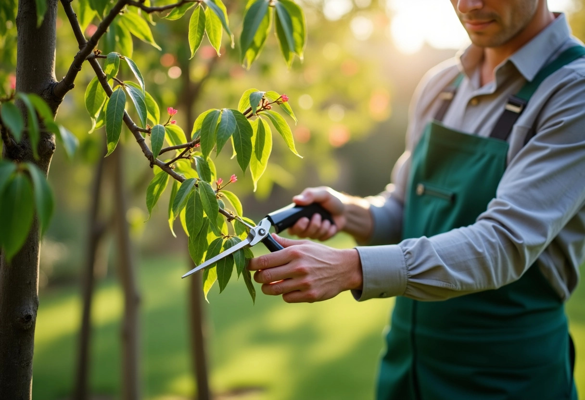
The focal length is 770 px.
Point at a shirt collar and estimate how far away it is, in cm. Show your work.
Position in the image: (526, 53)
Edges: (462, 69), (569, 35)
Size in the image = √((569 − 462)² + (69 − 35)²) = 112 px
Physical size ≈ 16.0 cm
Depth = focal length × physical size / size in the image = 770 × 16.0 / 112 = 110.0 cm
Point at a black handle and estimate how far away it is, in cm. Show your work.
Position in the image: (295, 215)
Edges: (270, 219), (328, 211)
Size in the image = √((328 − 270)² + (219 − 211)²) = 59 px
Physical size ≈ 8.6 cm
Depth = focal length × physical size / size in the image = 770 × 8.6 / 59 = 112.2 cm
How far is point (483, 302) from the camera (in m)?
1.118
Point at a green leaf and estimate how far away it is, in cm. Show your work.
Position in the image: (260, 149)
Edges: (254, 191), (262, 119)
Size in the image = √((262 − 254)² + (191 − 119)²) = 72 px
Physical size ≈ 8.3 cm
Depth = focal length × physical size / size in the image = 770 × 8.3 / 72 = 88.8 cm
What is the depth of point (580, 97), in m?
1.008
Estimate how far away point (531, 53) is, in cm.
109.1
